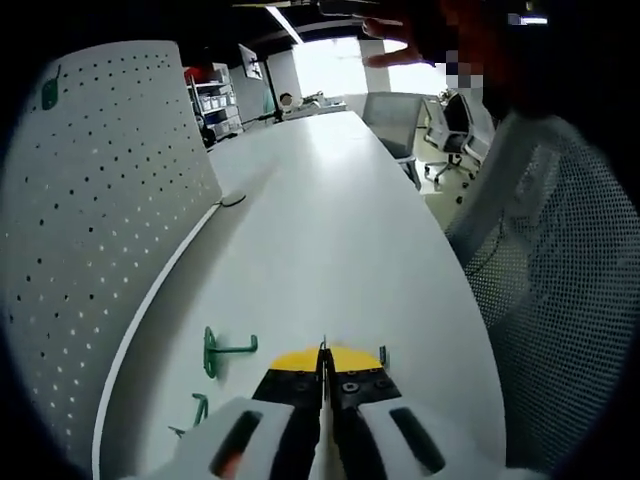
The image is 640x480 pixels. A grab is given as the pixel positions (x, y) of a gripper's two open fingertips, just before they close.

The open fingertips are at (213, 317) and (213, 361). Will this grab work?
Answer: No

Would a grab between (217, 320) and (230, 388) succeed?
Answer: No

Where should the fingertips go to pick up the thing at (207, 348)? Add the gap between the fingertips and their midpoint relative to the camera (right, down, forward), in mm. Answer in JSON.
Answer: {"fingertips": [[195, 342], [257, 361]], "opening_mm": 69, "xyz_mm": [-83, 86, 146]}

